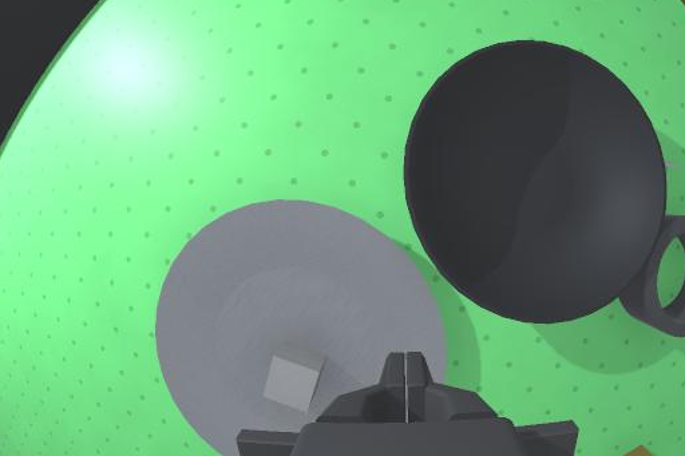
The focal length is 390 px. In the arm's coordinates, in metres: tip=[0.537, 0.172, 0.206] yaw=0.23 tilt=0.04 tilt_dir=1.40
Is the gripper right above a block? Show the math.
Block: at (295, 376)
Going straight down, the gripper lands at: (400, 299)
Gap right in the picture: about -0.079 m
Gap up in the picture: about -0.049 m
Picture right, in the arm's axes = (cos(yaw), sin(yaw)) = (cos(0.23), sin(0.23)) = (0.974, 0.228)
Picture up, in the arm's axes = (-sin(yaw), cos(yaw)) = (-0.228, 0.974)
Move = gap right * picture right + gap up * picture up = -0.079 * (0.974, 0.228) + (-0.049) * (-0.228, 0.974) = (-0.066, -0.066) m
Target = tip + move = (0.537, 0.172) + (-0.066, -0.066) = (0.471, 0.106) m
Distance to move = sqrt((-0.066)^2 + (-0.066)^2) = 0.093 m
Lined up (within 0.02 m)? 0.093 >= 0.02, so no
